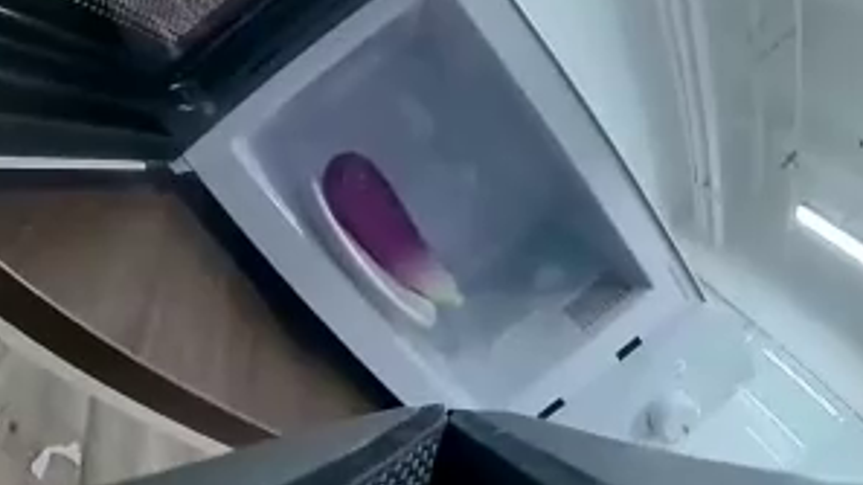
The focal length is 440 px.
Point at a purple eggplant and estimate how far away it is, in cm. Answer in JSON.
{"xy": [355, 190], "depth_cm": 31.1}
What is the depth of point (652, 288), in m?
0.322
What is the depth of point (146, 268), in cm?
19.2
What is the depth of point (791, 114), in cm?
285.7
